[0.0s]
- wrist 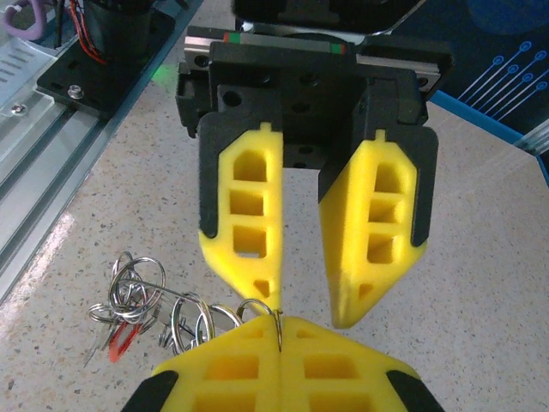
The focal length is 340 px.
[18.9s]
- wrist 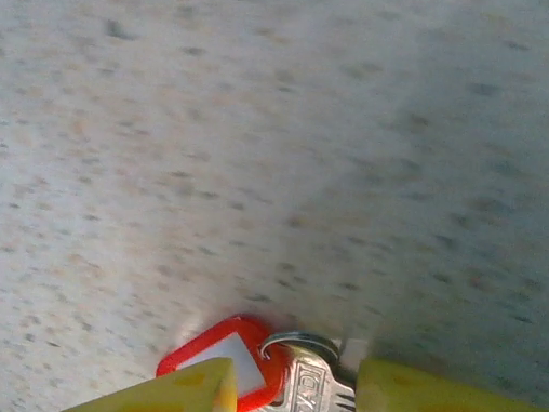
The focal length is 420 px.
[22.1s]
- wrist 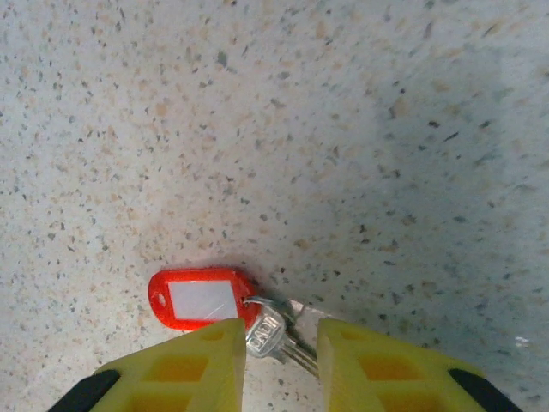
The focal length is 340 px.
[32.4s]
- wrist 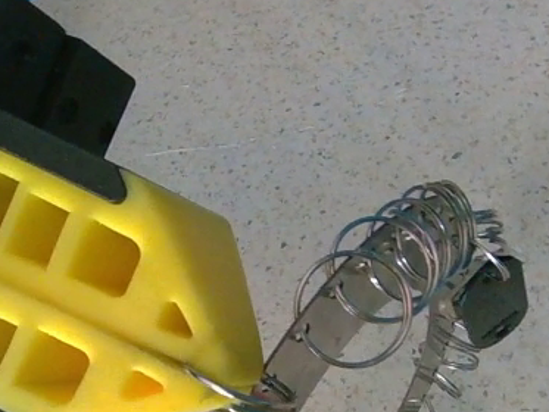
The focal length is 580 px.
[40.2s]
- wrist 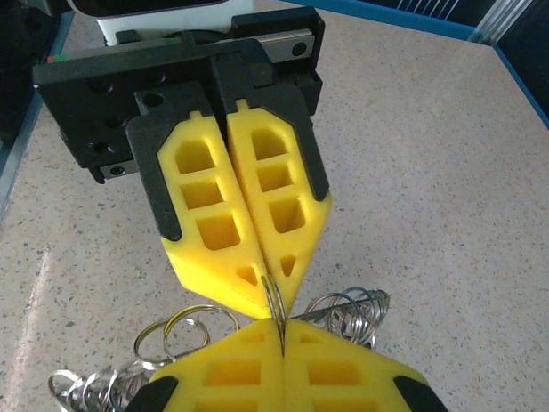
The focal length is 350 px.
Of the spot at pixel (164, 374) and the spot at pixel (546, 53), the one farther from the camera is the spot at pixel (546, 53).
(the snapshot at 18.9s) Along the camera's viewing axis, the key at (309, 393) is 9.9 cm out.
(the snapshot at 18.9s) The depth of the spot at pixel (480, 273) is 7.5 cm.
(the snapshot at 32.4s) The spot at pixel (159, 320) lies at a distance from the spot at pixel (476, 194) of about 24.2 cm.
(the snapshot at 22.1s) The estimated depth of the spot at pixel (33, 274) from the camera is 15.7 cm.
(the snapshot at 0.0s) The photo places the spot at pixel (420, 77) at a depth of 12.5 cm.
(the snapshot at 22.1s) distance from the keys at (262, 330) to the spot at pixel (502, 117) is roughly 8.8 cm
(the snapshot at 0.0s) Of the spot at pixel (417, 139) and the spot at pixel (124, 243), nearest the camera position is the spot at pixel (417, 139).
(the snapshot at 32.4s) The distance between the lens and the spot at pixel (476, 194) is 30.0 cm.
